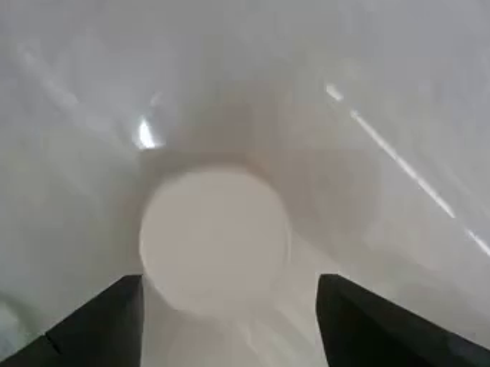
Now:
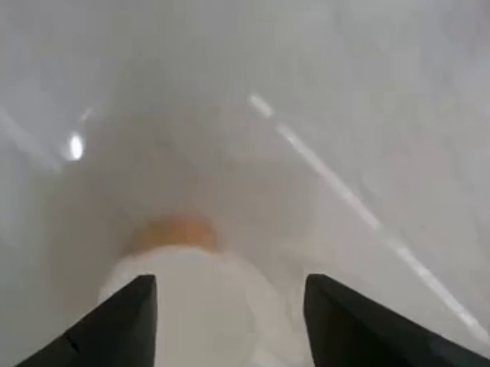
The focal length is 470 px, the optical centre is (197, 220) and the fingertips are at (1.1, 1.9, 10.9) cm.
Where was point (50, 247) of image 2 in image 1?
[117, 211]
